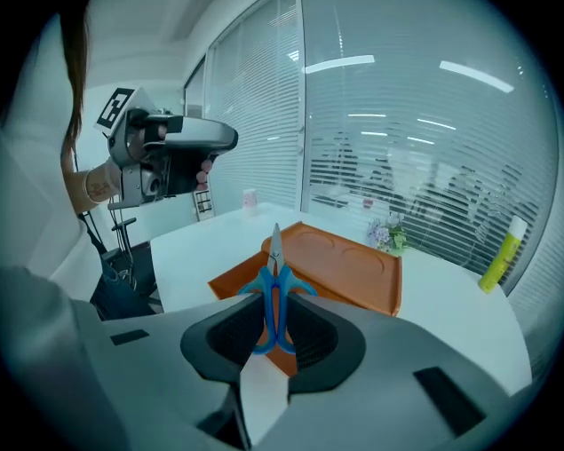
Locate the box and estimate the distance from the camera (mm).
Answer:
[353, 265], 226 mm

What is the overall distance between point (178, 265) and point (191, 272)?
5.5 cm

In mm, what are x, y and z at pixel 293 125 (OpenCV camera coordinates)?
(53, -457, 529)

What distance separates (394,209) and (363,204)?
11.8cm

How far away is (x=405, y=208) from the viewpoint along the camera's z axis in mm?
375

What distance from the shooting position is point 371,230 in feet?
1.37

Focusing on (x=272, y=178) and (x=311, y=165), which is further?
(x=272, y=178)

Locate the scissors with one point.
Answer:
(275, 280)

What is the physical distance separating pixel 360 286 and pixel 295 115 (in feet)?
2.22

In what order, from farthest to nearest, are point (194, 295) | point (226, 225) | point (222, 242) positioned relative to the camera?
point (226, 225) → point (222, 242) → point (194, 295)

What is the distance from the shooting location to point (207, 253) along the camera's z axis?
13.51 inches

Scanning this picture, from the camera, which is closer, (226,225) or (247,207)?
(226,225)

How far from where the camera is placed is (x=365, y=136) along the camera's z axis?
0.38 m

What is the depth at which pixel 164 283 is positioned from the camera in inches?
9.09

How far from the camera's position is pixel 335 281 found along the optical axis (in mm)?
198

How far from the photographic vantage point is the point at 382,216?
0.44 meters

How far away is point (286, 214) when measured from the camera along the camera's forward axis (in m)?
0.61

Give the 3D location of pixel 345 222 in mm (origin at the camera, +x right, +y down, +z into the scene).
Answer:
(271, -13, 538)

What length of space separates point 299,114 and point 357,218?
508mm
